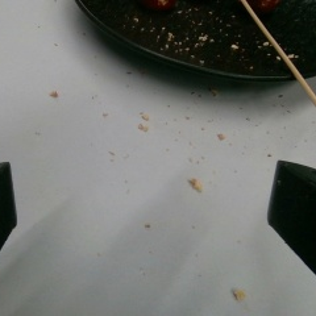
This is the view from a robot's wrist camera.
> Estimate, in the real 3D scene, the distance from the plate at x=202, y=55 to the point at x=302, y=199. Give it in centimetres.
around 11.8 centimetres
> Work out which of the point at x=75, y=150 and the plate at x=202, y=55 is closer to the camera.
the point at x=75, y=150
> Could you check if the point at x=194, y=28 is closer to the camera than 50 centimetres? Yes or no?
yes
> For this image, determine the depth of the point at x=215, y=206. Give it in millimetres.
around 140 millimetres
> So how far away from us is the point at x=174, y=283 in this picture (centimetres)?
around 11.5 centimetres
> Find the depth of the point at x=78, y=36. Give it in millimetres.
around 193 millimetres
